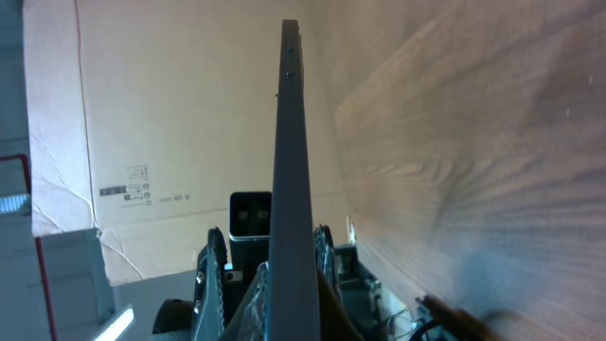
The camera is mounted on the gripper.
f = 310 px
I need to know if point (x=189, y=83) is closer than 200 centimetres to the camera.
Yes.
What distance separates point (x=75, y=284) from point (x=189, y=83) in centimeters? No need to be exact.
~242 centimetres.
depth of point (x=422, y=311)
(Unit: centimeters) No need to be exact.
~45 centimetres.
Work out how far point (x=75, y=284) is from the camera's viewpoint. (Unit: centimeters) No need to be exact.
~237 centimetres.
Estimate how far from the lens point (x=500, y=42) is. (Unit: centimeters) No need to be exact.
~25 centimetres.
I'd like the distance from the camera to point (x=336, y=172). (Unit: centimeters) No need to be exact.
~86 centimetres.
